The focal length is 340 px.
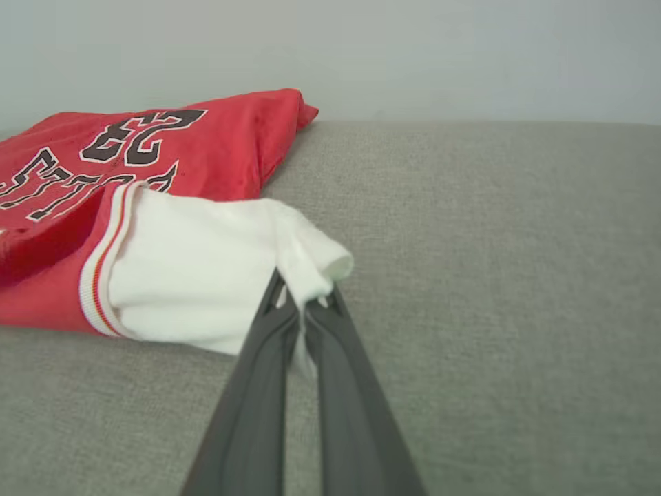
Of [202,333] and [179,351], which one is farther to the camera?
[179,351]

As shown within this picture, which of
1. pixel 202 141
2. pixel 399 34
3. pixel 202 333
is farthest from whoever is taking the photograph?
pixel 399 34

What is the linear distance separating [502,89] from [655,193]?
26.3cm

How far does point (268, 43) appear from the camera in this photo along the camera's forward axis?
1.373 ft

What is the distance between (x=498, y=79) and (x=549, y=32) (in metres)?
0.07

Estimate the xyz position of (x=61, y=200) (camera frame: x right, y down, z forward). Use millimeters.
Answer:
(-199, -35, 226)

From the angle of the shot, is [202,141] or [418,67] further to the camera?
[418,67]

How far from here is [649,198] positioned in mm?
228

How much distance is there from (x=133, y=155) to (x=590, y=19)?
0.49 m

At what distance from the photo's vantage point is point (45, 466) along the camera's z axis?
0.420ft

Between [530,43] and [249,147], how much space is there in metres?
0.36

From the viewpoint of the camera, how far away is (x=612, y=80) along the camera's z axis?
41.6 cm

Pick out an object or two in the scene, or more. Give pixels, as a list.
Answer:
- garment (64, 207)

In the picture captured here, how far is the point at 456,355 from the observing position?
0.519 ft

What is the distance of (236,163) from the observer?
0.24 m

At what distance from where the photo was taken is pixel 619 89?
422mm

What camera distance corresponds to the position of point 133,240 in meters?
0.13

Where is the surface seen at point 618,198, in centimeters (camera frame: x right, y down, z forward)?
(18.5, -3.2, 22.7)
